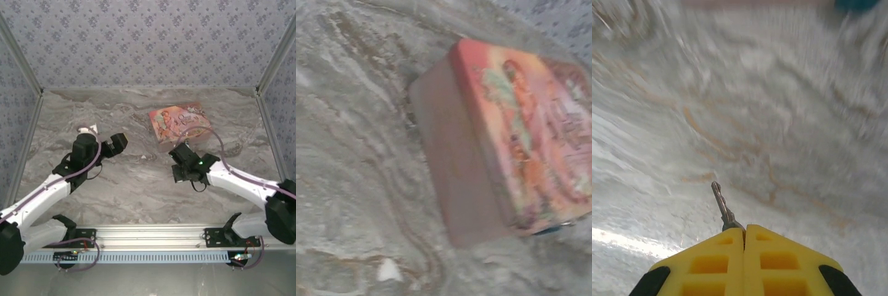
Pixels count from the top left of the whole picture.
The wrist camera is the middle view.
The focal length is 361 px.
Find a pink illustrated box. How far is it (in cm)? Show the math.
Pixel: (538, 139)
Edges: (497, 46), (546, 230)
Apparent size = sqrt((546 - 497)^2 + (230 - 46)^2) = 190 px
Physical size ≈ 17.9 cm
Distance = focal length * physical size / apparent size = 361 * 17.9 / 190 = 34.0 cm
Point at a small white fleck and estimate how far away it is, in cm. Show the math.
Pixel: (389, 269)
Edges: (376, 270), (399, 269)
Apparent size = sqrt((399 - 376)^2 + (270 - 269)^2) = 23 px
Physical size ≈ 1.9 cm
Distance = focal length * physical size / apparent size = 361 * 1.9 / 23 = 29.8 cm
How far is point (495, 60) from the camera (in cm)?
34.2
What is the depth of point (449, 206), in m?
0.332
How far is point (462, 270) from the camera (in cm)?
32.9
